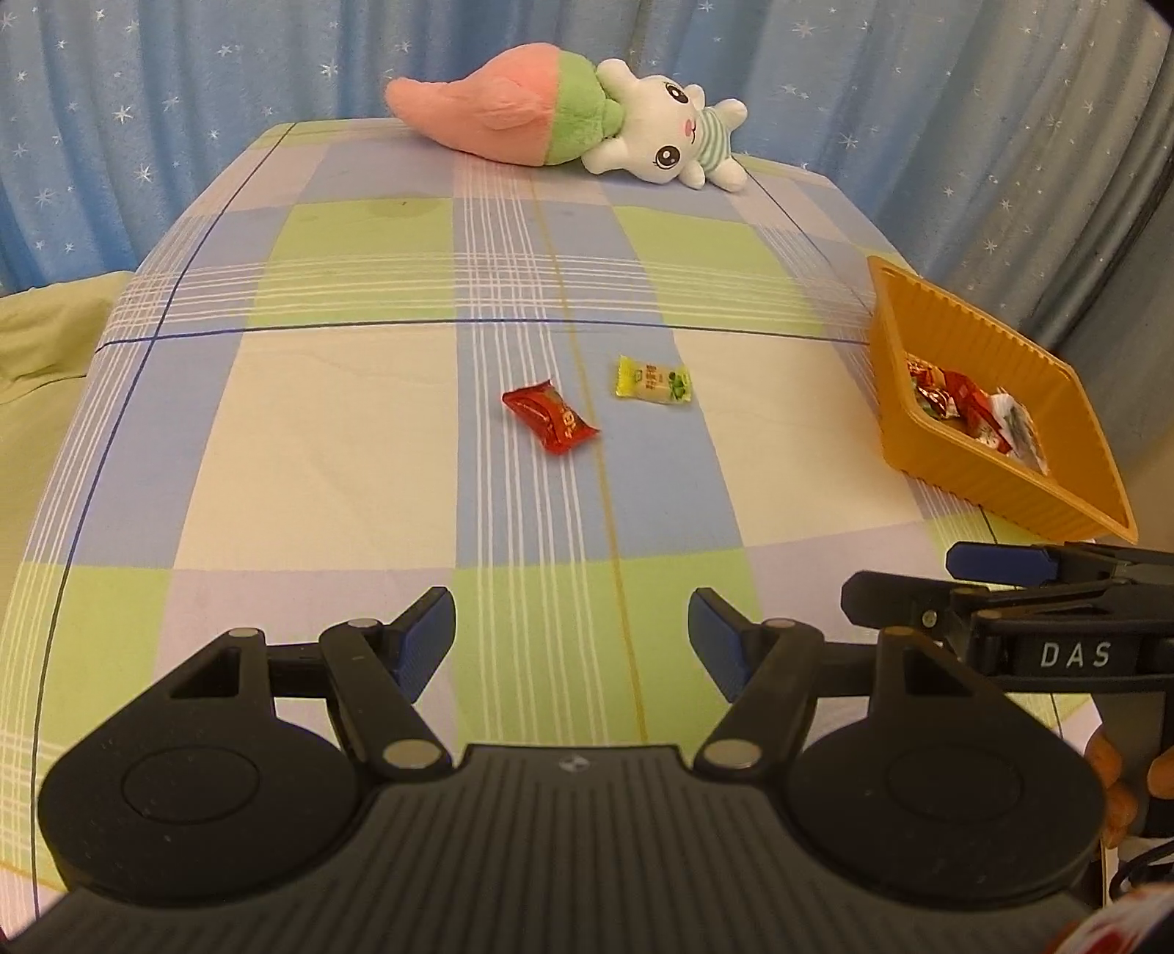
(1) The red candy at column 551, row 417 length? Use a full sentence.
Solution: At full length, the red candy at column 551, row 417 measures close to 4.5 centimeters.
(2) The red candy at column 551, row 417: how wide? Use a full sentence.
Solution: To fit around the red candy at column 551, row 417, the fingers should spread 2.5 centimeters.
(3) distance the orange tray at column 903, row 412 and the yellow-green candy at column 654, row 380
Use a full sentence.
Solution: The straight-line distance between the orange tray and the yellow-green candy at column 654, row 380 is 15.6 centimeters.
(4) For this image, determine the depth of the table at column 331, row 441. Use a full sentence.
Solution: Along the camera's viewing axis, the table is 28.0 centimeters out.
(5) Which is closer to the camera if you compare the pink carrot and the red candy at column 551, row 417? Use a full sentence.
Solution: Between the red candy at column 551, row 417 and the pink carrot, the nearer to the camera turns out to be the red candy.
